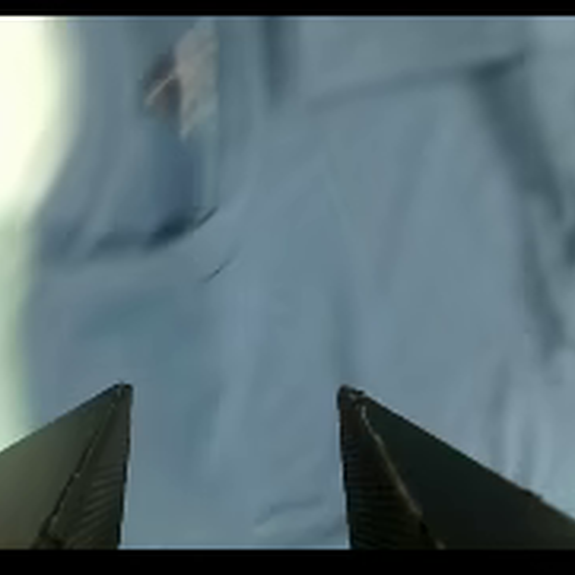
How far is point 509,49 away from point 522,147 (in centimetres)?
5.6

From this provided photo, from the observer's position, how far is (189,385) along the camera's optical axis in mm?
348

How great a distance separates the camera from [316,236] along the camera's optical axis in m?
0.37

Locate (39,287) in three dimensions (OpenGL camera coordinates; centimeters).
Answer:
(-9.6, 0.0, -29.2)

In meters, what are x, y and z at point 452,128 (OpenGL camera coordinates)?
(0.085, 0.082, -0.400)

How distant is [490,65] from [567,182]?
0.334 feet

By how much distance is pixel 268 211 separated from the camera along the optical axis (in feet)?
1.14

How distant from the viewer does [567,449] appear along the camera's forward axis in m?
0.55

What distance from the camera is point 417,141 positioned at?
1.276ft

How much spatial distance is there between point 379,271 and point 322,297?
0.122 ft

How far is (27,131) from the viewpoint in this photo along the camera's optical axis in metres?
0.27

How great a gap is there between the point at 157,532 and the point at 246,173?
0.17 meters

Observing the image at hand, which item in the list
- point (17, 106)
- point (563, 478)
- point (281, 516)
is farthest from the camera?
point (563, 478)

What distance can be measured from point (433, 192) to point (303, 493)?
175 millimetres

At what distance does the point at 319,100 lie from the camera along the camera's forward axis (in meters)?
0.35

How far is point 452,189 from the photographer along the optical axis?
41.2cm

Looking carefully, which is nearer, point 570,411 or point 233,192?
point 233,192

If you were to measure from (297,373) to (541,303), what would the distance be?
186 millimetres

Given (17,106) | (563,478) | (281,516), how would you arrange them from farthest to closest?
(563,478) > (281,516) > (17,106)

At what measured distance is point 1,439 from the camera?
30.1 cm

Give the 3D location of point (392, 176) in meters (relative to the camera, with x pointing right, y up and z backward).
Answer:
(0.052, 0.056, -0.386)

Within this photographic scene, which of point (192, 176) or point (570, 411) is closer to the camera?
point (192, 176)

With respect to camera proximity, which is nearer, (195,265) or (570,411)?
(195,265)
